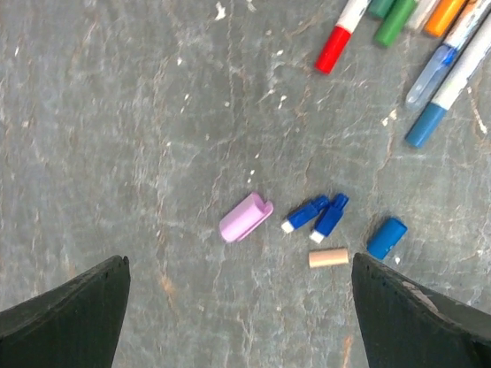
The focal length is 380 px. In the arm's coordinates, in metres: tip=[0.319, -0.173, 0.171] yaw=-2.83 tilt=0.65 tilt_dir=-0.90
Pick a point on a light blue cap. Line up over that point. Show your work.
Light blue cap: at (434, 112)
Spot straight below the gripper: (293, 182)
Error right in the image: about 0.094 m
Error up in the image: about 0.054 m
Image right, in the arm's axes = (cos(yaw), sin(yaw)) = (cos(-2.83), sin(-2.83)) = (-0.952, -0.307)
Image up, in the arm's axes = (-sin(yaw), cos(yaw)) = (0.307, -0.952)
Move = error right * image right + error up * image up = 0.094 * (-0.952, -0.307) + 0.054 * (0.307, -0.952) = (-0.073, -0.080) m
Goal = tip + move = (0.319, -0.173) + (-0.073, -0.080) = (0.246, -0.253) m
Distance to move = sqrt((-0.073)^2 + (-0.080)^2) = 0.108 m
Lined up before the move (within 0.02 m)? 0.108 >= 0.02, so no
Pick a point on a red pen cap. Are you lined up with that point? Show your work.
Red pen cap: at (338, 40)
Spot straight below the gripper: (293, 182)
Error right in the image: about 0.028 m
Error up in the image: about 0.100 m
Image right, in the arm's axes = (cos(yaw), sin(yaw)) = (cos(-2.83), sin(-2.83)) = (-0.952, -0.307)
Image up, in the arm's axes = (-sin(yaw), cos(yaw)) = (0.307, -0.952)
Move = error right * image right + error up * image up = 0.028 * (-0.952, -0.307) + 0.100 * (0.307, -0.952) = (0.004, -0.104) m
Goal = tip + move = (0.319, -0.173) + (0.004, -0.104) = (0.323, -0.277) m
Distance to move = sqrt(0.004^2 + (-0.104)^2) = 0.104 m
Lined up (within 0.02 m)? 0.104 >= 0.02, so no
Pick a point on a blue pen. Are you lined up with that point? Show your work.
Blue pen: at (434, 71)
Spot straight below the gripper: (293, 182)
Error right in the image: about 0.091 m
Error up in the image: about 0.079 m
Image right, in the arm's axes = (cos(yaw), sin(yaw)) = (cos(-2.83), sin(-2.83)) = (-0.952, -0.307)
Image up, in the arm's axes = (-sin(yaw), cos(yaw)) = (0.307, -0.952)
Move = error right * image right + error up * image up = 0.091 * (-0.952, -0.307) + 0.079 * (0.307, -0.952) = (-0.062, -0.103) m
Goal = tip + move = (0.319, -0.173) + (-0.062, -0.103) = (0.257, -0.276) m
Distance to move = sqrt((-0.062)^2 + (-0.103)^2) = 0.120 m
Lined up (within 0.02 m)? 0.120 >= 0.02, so no
